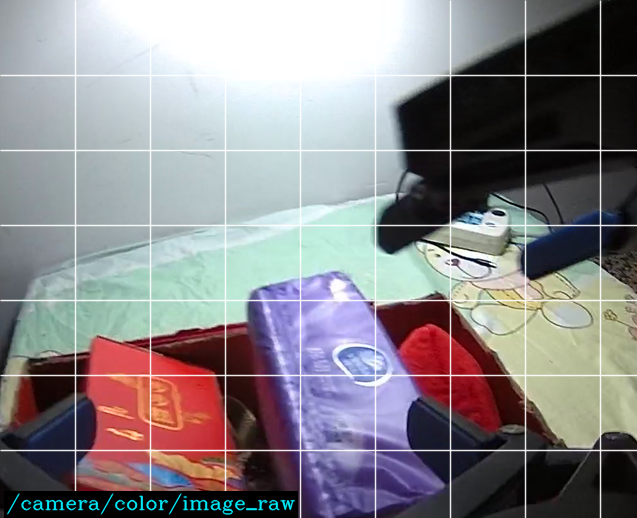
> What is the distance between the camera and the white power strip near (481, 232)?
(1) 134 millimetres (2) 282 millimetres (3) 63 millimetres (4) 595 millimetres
(4) 595 millimetres
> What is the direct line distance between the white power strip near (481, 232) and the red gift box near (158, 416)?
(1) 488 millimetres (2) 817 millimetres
(1) 488 millimetres
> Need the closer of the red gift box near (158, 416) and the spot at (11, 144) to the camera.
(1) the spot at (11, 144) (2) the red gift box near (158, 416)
(2) the red gift box near (158, 416)
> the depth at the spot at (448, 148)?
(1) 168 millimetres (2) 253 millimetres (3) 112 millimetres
(3) 112 millimetres
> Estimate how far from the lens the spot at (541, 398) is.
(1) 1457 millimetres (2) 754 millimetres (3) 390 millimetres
(3) 390 millimetres
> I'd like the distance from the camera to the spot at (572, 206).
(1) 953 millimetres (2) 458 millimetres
(1) 953 millimetres
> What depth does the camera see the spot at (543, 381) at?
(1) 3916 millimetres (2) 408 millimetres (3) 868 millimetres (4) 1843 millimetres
(2) 408 millimetres
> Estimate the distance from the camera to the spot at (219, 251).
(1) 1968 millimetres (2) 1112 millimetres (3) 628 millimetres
(3) 628 millimetres
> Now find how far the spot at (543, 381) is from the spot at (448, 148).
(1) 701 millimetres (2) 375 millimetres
(2) 375 millimetres
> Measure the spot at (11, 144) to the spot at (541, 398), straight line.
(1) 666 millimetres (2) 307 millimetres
(1) 666 millimetres
